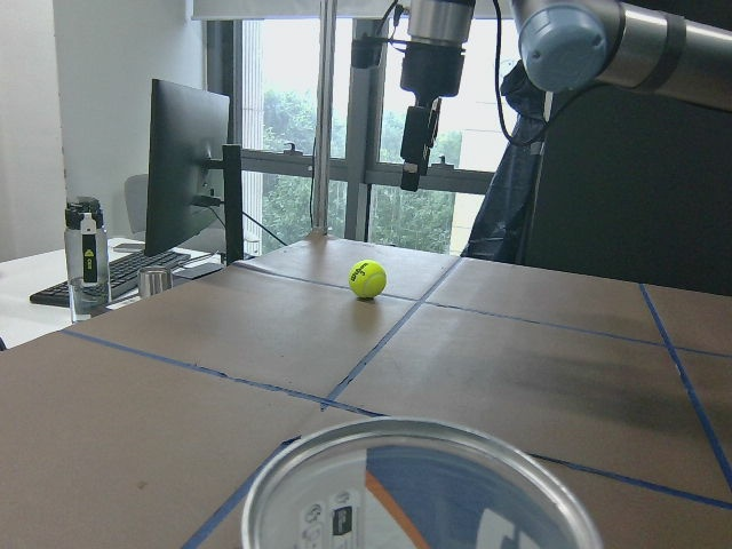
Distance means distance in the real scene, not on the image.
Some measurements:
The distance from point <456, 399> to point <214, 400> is 271 millimetres.
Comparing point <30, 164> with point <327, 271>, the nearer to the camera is point <327, 271>.
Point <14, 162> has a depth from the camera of 2169 millimetres.
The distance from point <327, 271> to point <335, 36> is 592 millimetres.
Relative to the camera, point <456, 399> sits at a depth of 612 millimetres.
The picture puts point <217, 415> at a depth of 545 millimetres.
